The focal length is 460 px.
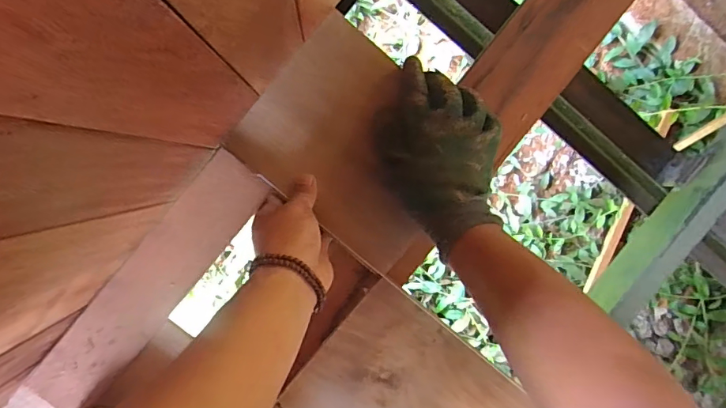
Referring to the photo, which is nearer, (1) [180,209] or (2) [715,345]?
(1) [180,209]

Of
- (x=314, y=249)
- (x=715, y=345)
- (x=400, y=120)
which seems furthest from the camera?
(x=715, y=345)

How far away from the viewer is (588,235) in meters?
1.439

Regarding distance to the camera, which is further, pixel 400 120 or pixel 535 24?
pixel 535 24

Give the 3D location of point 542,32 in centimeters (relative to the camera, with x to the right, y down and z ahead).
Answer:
(18.9, -18.0, 48.0)

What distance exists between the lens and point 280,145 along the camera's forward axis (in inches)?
17.80

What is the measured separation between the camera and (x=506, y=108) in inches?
19.23

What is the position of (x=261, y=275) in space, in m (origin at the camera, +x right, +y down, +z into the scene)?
(-0.079, 0.056, 0.360)

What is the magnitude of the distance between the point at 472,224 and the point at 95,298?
35.9 cm

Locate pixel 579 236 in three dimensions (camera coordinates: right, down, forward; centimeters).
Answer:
(68.9, 10.4, 145.5)

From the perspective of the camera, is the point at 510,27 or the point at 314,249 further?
the point at 510,27

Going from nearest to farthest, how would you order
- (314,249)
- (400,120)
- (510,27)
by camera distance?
(314,249) < (400,120) < (510,27)

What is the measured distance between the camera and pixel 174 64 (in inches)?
9.30

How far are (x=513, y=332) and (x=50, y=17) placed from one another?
31.3 centimetres

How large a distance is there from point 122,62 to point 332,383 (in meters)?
0.378

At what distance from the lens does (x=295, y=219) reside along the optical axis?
39.6 centimetres

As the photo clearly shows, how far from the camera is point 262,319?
0.329 metres

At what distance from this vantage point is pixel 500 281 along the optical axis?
34.8 cm

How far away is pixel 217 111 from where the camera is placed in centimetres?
36.5

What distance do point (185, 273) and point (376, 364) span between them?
212 millimetres

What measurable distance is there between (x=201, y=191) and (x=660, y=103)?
158.4 centimetres

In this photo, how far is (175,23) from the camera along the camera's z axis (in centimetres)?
20.7

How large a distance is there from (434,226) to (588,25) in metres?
0.287
